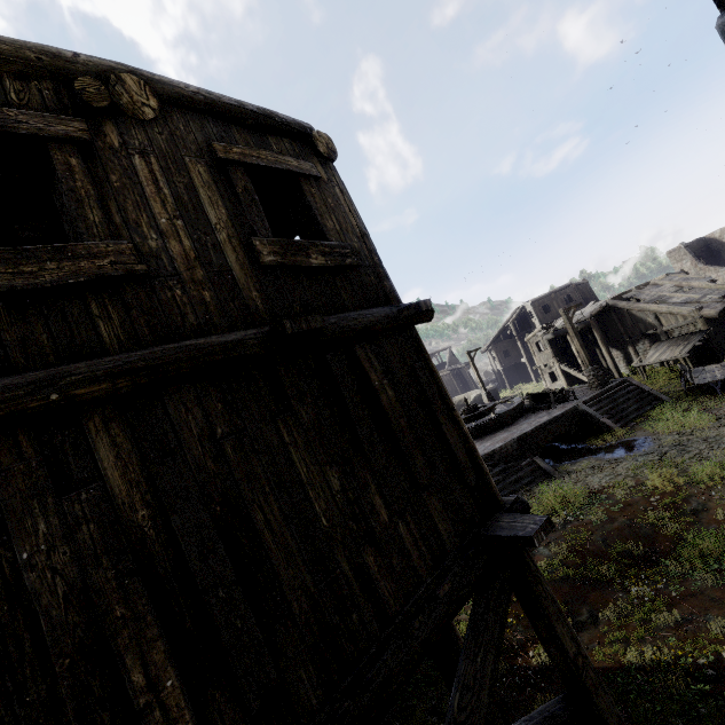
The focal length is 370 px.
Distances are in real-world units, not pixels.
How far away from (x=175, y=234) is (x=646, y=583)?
456 inches

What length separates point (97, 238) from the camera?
277cm

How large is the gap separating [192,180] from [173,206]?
0.42m

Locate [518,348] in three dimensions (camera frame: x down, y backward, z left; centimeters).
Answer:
(-166, -4400, -1873)

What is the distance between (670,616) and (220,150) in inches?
434

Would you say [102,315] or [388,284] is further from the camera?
[388,284]

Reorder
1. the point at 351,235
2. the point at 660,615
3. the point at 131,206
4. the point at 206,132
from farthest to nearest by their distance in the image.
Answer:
the point at 660,615 > the point at 351,235 > the point at 206,132 > the point at 131,206

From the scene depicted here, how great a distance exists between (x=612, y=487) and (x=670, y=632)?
221 inches

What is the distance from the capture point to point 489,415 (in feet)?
73.5

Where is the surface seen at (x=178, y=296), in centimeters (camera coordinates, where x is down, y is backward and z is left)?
(-55, -301, 151)

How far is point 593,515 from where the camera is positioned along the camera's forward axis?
11.1m

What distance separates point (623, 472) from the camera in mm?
12945

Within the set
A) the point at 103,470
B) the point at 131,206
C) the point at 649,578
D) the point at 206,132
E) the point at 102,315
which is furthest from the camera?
the point at 649,578

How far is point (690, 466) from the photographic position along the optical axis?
37.8ft

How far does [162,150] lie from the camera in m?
3.42

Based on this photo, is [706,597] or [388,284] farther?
[706,597]

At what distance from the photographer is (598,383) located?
19.7 m

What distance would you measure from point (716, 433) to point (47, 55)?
1876 cm

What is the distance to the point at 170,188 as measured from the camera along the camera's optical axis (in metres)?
3.33

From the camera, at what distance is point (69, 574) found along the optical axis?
1977 mm

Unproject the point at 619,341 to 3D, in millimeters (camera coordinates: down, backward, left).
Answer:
(-1542, -27277, -19130)

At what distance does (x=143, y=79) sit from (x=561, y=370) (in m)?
32.7

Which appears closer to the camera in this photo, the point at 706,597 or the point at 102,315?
the point at 102,315
